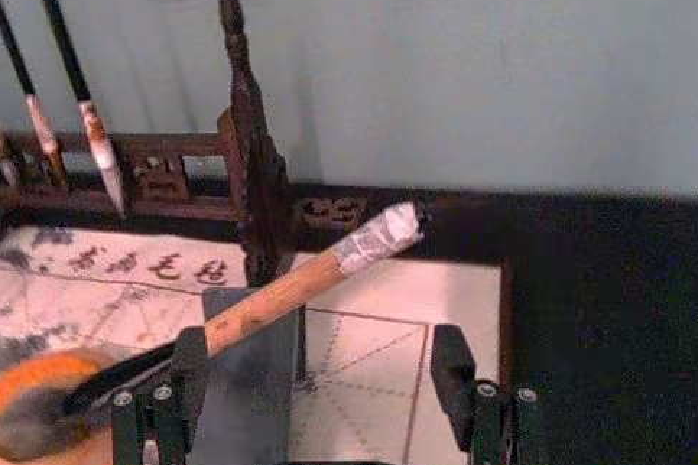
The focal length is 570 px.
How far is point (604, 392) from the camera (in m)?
0.28
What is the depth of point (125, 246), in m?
0.44
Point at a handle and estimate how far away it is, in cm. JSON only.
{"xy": [392, 231], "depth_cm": 19.6}
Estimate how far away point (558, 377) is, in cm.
28.5
